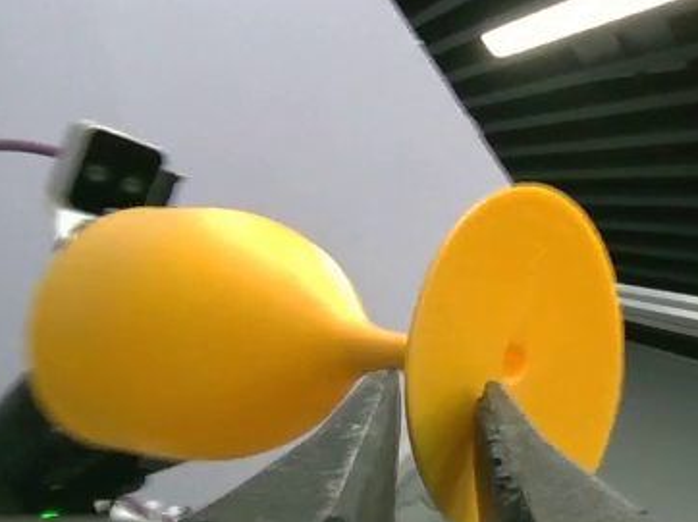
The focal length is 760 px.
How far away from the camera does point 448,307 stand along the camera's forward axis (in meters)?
0.138

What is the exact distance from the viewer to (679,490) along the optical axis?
351.3cm

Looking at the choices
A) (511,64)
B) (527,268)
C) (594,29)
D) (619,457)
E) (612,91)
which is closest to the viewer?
(527,268)

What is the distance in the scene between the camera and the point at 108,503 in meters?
0.431

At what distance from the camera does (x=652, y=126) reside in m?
3.242

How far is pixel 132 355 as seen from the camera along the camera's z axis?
19.9cm

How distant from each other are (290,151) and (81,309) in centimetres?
63.1

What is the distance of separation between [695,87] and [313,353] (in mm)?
3109

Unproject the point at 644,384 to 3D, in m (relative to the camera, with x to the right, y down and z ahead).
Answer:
(1.771, 0.738, 4.324)

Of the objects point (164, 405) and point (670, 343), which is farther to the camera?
point (670, 343)

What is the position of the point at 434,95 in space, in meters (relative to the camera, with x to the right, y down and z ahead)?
(0.100, -0.190, 0.874)

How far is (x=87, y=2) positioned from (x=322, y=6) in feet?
0.758

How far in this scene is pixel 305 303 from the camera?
0.613 ft

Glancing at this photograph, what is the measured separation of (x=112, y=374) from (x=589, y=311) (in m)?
0.122

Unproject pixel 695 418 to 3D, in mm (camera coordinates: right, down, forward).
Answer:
(1856, 848, 3832)

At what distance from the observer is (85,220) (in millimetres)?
369

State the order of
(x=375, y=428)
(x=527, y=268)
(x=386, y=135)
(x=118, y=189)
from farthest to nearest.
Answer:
(x=386, y=135)
(x=118, y=189)
(x=527, y=268)
(x=375, y=428)

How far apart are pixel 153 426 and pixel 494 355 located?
10.0 cm

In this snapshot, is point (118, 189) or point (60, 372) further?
point (118, 189)

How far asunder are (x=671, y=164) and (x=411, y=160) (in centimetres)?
279.7

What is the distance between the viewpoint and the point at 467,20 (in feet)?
11.569

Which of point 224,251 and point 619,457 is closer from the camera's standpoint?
point 224,251

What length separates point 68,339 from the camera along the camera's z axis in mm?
212
